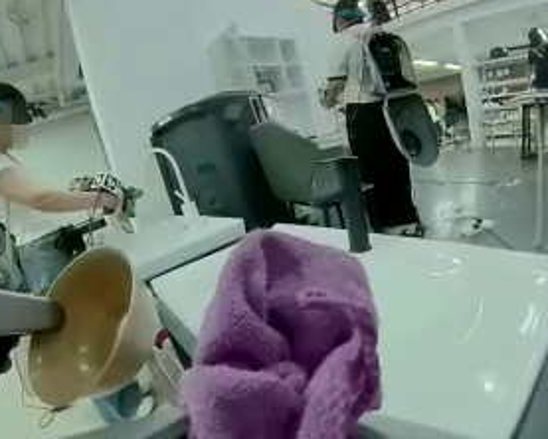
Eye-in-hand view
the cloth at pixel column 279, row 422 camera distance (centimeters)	8.1
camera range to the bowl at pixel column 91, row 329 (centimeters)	19.6
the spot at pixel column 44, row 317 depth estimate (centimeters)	17.4
